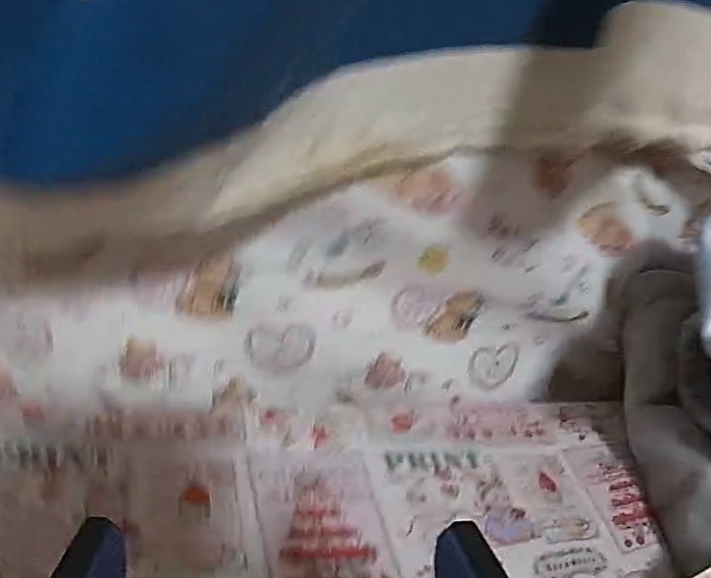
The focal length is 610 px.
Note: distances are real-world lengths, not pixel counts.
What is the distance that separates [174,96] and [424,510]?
195mm

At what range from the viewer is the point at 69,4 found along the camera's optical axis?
12.9 centimetres

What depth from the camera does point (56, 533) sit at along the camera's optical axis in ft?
0.615

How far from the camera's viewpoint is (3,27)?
12.1 cm

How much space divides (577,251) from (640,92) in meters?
0.144

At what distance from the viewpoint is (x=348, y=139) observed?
23.0 centimetres

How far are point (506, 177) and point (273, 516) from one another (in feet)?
0.597

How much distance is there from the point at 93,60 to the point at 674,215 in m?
0.316

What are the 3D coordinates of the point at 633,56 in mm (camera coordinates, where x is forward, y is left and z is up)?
(176, -93, 79)

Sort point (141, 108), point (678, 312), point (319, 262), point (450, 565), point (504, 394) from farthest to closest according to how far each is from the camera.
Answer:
point (504, 394), point (678, 312), point (319, 262), point (141, 108), point (450, 565)

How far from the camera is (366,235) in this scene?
27.5cm

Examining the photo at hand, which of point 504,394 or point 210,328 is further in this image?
point 504,394

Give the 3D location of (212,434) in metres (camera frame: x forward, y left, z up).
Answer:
(0.253, 0.062, -0.063)

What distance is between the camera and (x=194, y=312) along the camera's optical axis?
0.276m

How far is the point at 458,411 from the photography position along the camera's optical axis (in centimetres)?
31.6

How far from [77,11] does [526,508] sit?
0.268 metres

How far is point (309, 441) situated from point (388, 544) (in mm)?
62

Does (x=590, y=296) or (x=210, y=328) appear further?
(x=590, y=296)

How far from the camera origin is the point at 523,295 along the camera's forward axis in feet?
1.044

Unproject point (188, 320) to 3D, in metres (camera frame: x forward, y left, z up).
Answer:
(0.277, 0.079, -0.014)

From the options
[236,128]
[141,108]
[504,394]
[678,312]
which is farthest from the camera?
[504,394]

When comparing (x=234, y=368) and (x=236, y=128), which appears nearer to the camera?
(x=236, y=128)

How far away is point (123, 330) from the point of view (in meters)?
0.266
